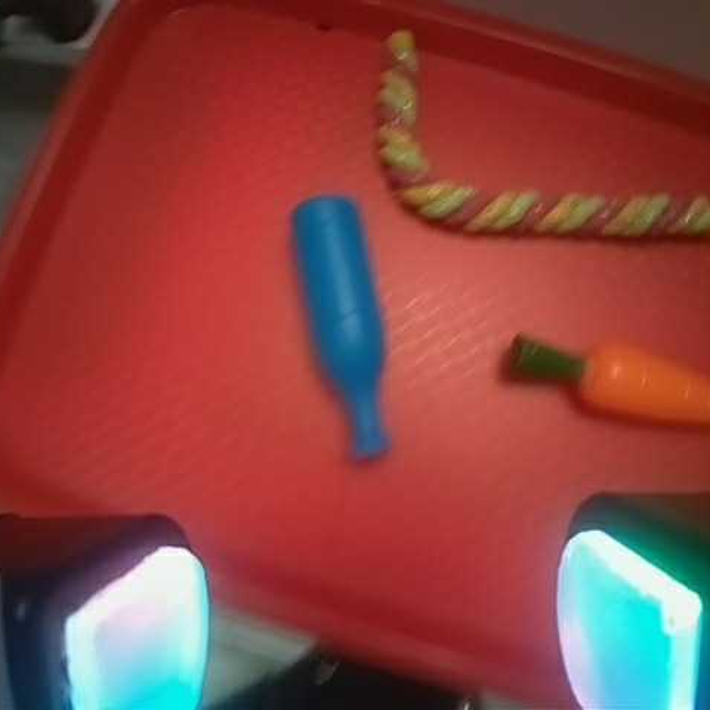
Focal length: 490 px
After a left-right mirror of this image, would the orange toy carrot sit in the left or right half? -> Left.
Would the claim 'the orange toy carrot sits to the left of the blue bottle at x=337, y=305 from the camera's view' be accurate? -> No.
